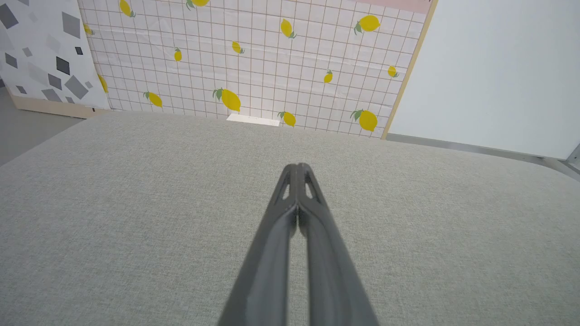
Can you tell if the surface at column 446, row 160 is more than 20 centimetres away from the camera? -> yes
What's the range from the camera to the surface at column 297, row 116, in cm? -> 90.1 centimetres
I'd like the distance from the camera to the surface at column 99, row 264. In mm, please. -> 182 millimetres
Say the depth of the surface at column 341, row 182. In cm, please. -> 30.4 centimetres
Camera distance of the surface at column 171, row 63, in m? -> 0.827 metres
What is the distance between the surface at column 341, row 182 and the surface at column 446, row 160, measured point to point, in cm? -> 23.5 centimetres
